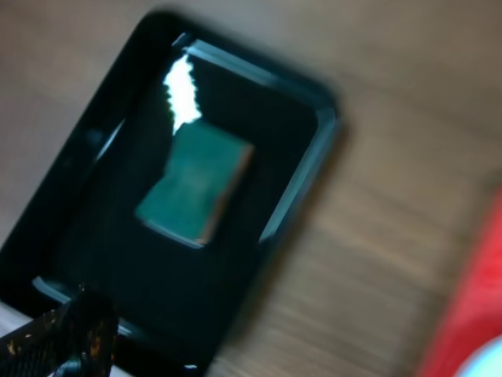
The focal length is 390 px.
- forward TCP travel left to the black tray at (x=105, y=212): 22.2 centimeters
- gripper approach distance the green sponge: 21.3 centimeters
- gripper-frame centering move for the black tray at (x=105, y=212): 18.0 centimeters left; 11.2 centimeters down
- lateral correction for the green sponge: 9.1 centimeters left
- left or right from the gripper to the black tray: Left
